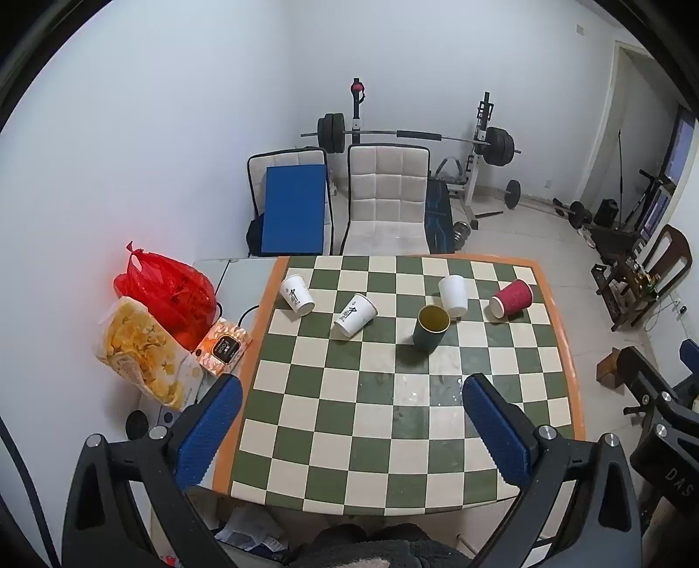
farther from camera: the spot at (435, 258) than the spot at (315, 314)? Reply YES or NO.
YES

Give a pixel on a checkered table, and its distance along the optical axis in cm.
(371, 437), 46 cm

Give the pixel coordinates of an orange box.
(223, 348)

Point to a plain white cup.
(453, 295)

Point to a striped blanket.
not in frame

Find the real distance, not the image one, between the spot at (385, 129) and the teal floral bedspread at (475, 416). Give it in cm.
can't see any teal floral bedspread

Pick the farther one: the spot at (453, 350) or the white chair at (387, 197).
the white chair at (387, 197)

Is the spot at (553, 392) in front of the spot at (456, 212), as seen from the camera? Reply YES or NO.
YES

